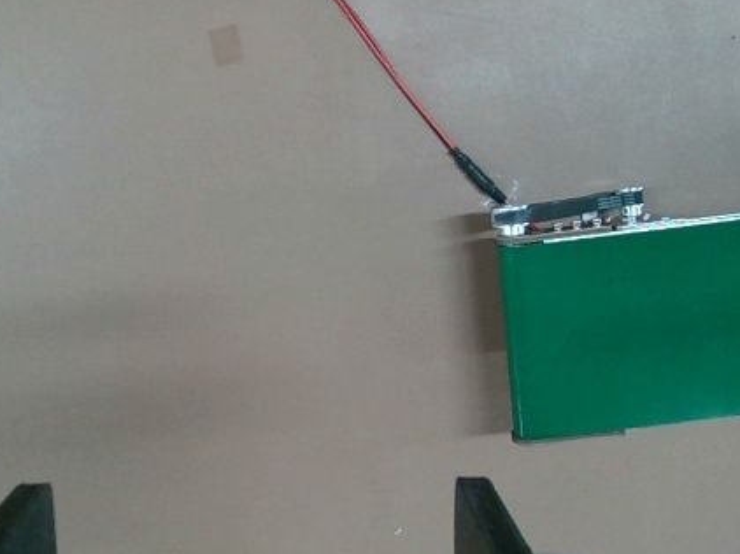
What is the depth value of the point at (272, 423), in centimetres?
58.4 centimetres
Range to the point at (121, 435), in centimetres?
57.5 centimetres
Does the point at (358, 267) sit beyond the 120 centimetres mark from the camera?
no
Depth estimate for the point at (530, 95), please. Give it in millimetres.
552 millimetres
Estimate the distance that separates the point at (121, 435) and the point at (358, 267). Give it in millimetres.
251 millimetres
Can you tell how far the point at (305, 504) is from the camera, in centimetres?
59.8 centimetres
